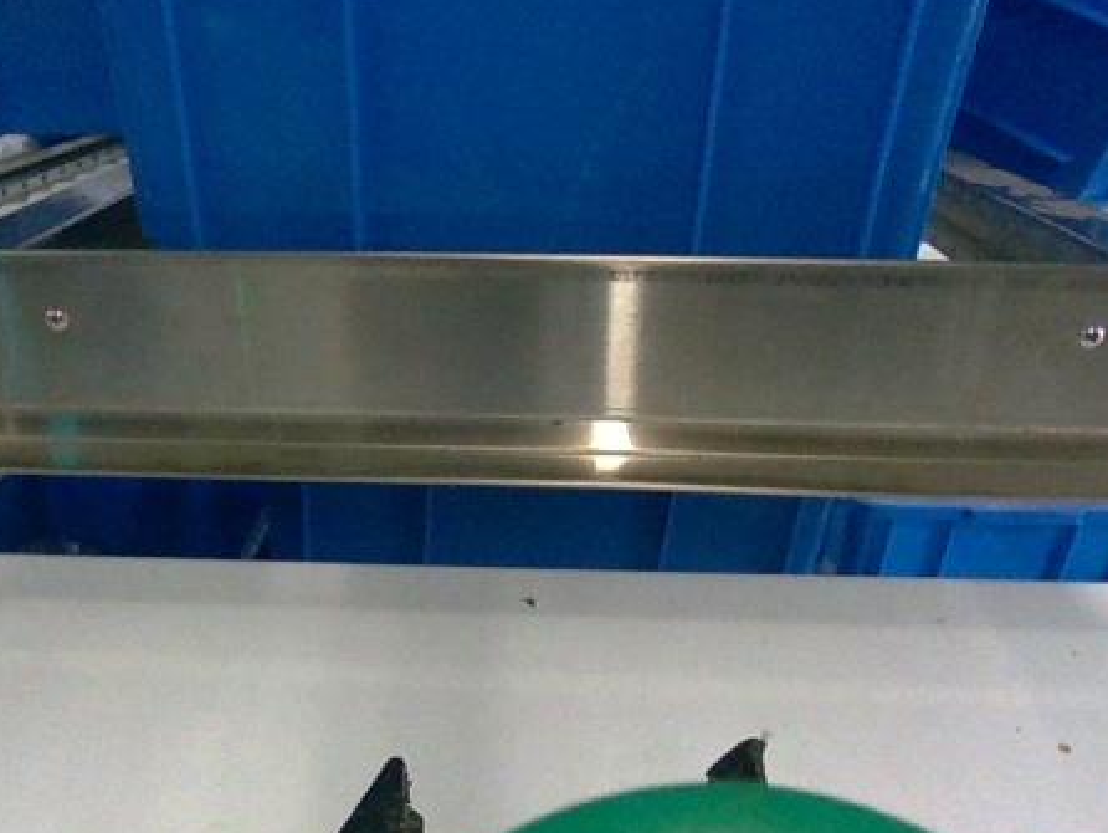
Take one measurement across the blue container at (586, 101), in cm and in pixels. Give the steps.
Physical span ≈ 31.2 cm
Edges: (120, 101), (955, 101)
Apparent span = 955 - 120 = 835 px
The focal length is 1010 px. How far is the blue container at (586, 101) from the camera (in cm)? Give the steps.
Distance = focal length · physical span / apparent span = 1010 · 31.2 / 835 = 37.7 cm
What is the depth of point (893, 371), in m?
0.39
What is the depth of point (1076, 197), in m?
0.60
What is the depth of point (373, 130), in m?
0.37
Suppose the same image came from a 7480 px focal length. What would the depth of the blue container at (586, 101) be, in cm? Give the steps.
Distance = focal length · physical span / apparent span = 7480 · 31.2 / 835 = 279.5 cm
